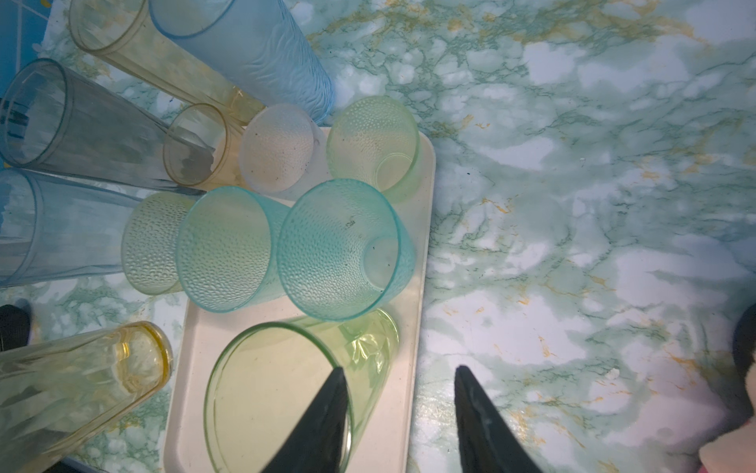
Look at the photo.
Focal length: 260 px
If the camera rolled a half turn around its lens axis, which side of the image would the pale blue tumbler @ (245, 36) be on, right or left?
=> Right.
If this photo were rotated 180 degrees, which would then sit nearer the bottom edge, the cup or the pale blue tumbler @ (245, 36)?
=> The pale blue tumbler.
Would the pale blue tumbler @ (245, 36) have a bigger row number than the cup in an image array where row 0 is the top?
=> No.
